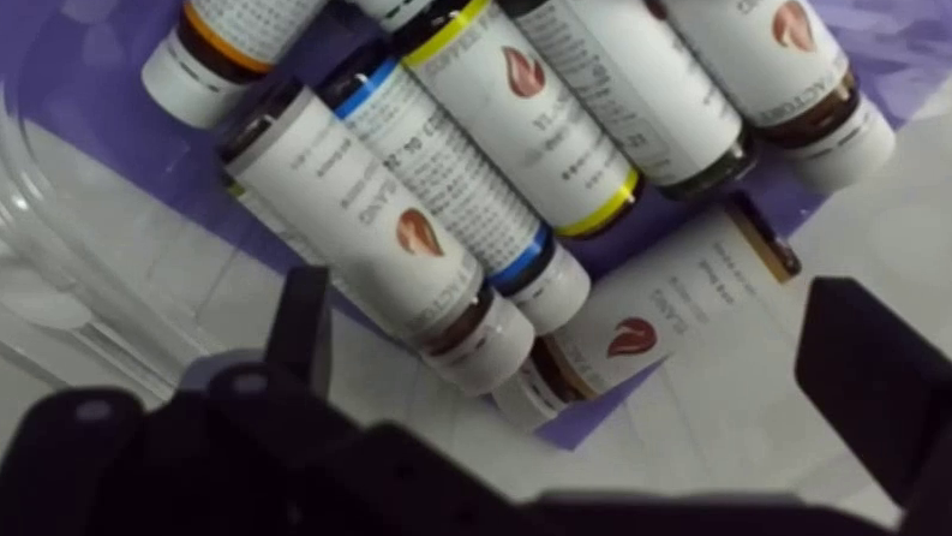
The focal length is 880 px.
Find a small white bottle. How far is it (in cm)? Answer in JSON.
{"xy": [292, 154], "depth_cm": 17.1}
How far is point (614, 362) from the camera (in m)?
0.211
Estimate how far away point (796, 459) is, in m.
0.249
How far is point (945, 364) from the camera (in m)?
0.128
